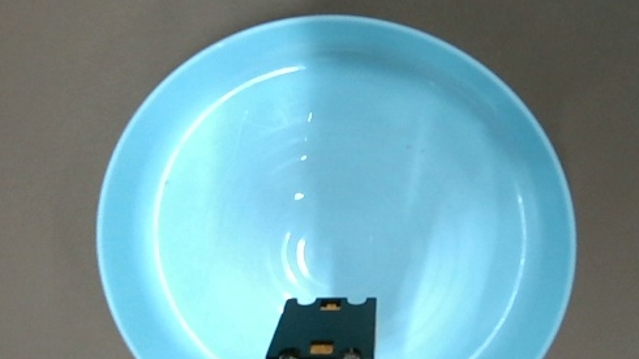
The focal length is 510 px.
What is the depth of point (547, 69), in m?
0.190
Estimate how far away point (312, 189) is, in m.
0.199
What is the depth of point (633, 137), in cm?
19.8
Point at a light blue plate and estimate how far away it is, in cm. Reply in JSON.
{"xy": [326, 156], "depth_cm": 19.4}
